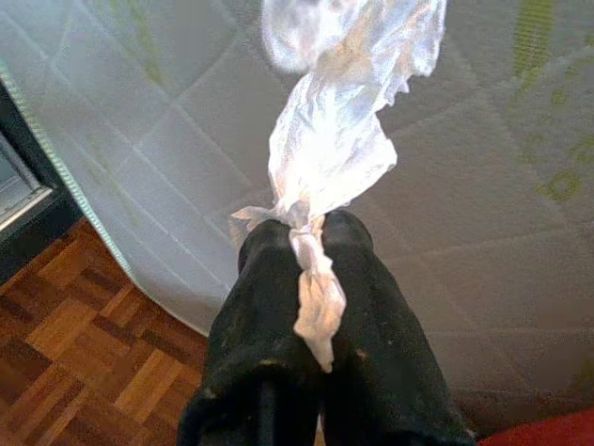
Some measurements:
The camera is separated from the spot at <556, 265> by 10.1 inches.
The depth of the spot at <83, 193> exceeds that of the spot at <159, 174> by 6.3 inches.
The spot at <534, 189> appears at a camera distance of 8.9 inches.
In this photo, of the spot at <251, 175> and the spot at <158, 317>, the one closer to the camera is the spot at <251, 175>.
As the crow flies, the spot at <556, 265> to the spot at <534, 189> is 2.7 inches.
